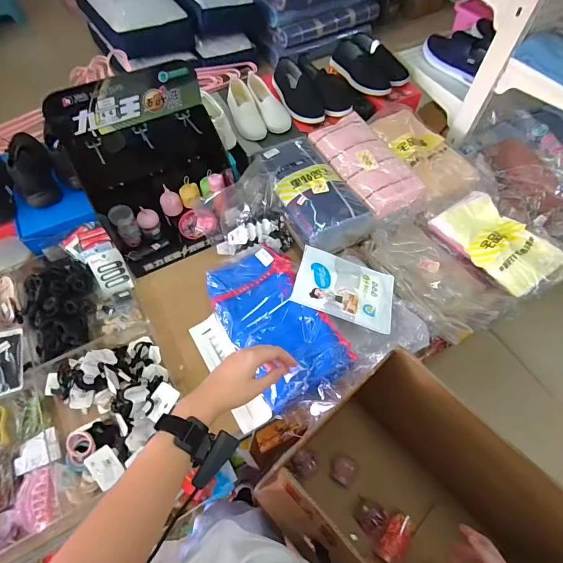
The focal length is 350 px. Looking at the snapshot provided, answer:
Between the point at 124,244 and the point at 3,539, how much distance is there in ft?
2.105

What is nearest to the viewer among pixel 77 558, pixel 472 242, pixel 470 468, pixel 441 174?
pixel 77 558

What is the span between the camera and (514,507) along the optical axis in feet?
2.323

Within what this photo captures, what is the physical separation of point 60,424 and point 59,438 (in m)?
0.026

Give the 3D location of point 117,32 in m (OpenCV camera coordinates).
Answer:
(-1.055, -1.599, 2.240)

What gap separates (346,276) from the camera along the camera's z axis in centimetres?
81.7

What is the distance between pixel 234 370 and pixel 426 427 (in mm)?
638

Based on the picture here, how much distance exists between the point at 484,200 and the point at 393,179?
0.856 feet

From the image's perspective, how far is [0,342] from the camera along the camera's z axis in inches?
28.82

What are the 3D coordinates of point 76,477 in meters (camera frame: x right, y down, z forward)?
(-0.376, 0.360, 0.640)

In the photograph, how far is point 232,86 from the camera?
1.086m

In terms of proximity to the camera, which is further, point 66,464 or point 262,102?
point 262,102

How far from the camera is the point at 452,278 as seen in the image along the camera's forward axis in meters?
0.867

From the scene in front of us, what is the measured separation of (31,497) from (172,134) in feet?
2.625

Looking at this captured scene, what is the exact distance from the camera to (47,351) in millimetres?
743

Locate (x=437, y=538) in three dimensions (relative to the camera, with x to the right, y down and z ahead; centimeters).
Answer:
(38.3, 63.2, 85.8)

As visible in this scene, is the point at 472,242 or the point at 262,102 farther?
the point at 262,102

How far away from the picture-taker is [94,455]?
63.8 cm

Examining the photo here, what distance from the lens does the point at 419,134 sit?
1066 millimetres

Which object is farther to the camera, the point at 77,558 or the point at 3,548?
the point at 3,548

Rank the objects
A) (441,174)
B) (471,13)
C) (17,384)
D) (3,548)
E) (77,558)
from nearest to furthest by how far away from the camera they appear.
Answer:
(77,558), (3,548), (17,384), (441,174), (471,13)

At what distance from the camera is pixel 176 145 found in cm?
86.6

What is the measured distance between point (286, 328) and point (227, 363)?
0.894 ft
